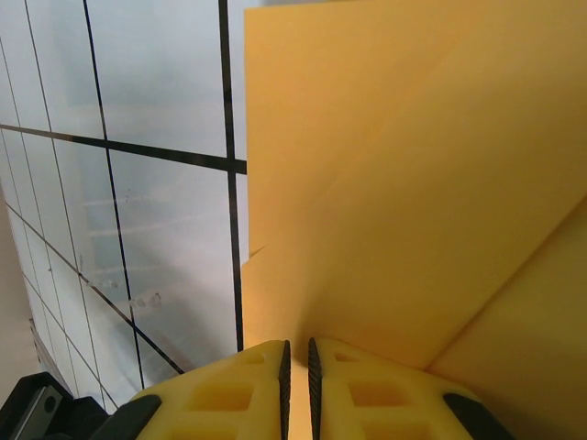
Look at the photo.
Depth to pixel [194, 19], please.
10.2 cm.
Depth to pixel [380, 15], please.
6.3 cm.
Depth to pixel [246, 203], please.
10.4 cm.
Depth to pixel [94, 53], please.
15.8 cm.
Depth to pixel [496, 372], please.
6.2 cm.
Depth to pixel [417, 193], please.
6.5 cm.
